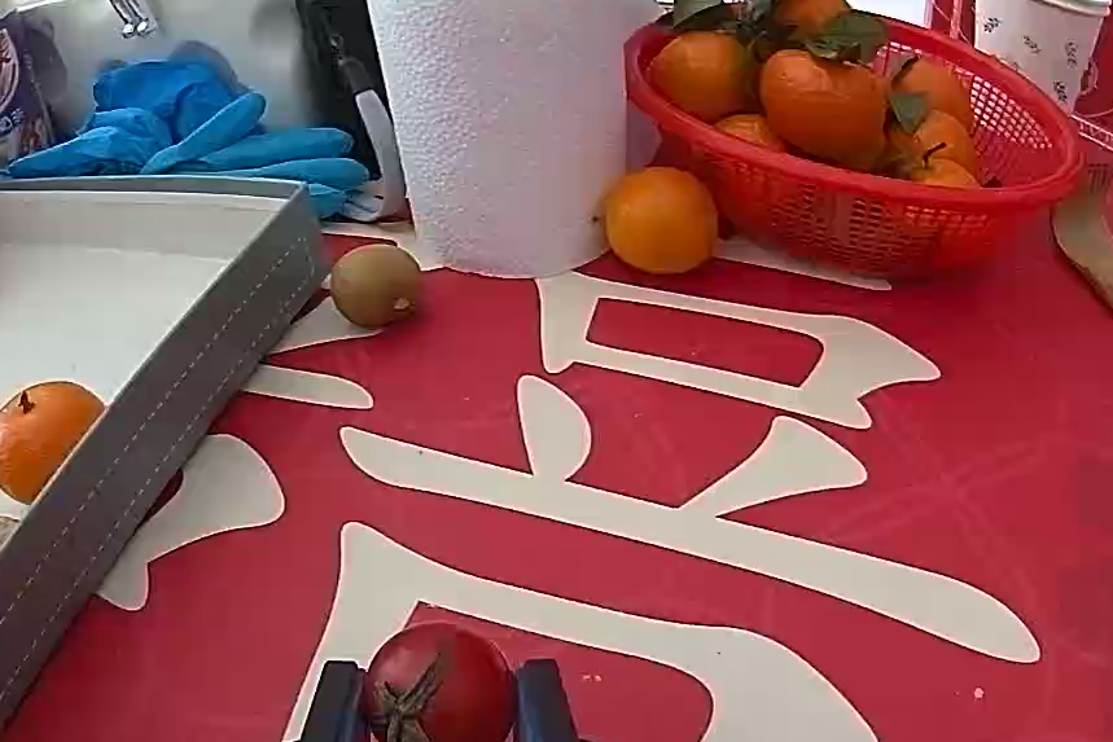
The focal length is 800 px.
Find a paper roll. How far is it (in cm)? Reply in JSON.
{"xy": [503, 34], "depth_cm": 19.1}
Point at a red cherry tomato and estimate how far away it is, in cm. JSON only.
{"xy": [438, 683], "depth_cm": 10.4}
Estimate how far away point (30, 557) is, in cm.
16.9
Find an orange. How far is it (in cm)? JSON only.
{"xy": [654, 215], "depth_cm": 22.3}
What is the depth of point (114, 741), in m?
0.17
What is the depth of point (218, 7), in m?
0.27
